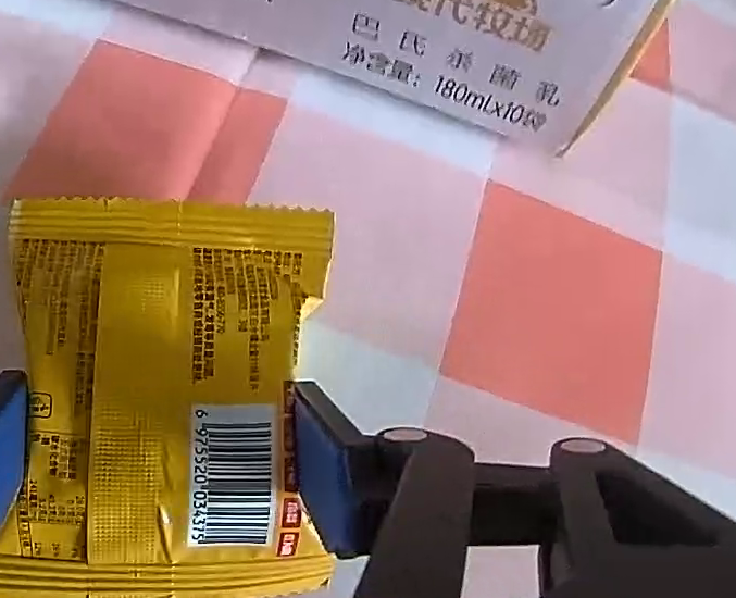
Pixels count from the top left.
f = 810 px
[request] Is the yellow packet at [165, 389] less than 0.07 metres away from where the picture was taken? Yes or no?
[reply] No.
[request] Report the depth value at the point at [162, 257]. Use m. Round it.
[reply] The depth is 0.14 metres.
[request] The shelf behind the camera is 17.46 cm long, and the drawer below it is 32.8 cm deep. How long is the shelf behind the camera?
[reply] 17.46 cm
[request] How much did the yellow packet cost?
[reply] Can't tell from the photo
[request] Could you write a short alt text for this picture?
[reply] A gripper's jaws sit either side of a yellow packet on a checked tablecloth.
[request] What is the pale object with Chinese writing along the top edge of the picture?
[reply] A milk box
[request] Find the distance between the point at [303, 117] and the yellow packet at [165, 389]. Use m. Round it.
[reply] That's roughly 0.09 metres.
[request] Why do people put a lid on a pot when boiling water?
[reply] The lid keeps heat in, so the water boils sooner.
